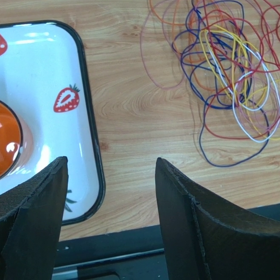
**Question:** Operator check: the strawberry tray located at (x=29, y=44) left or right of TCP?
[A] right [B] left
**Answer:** B

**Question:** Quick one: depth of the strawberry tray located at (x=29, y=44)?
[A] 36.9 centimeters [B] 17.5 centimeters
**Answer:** A

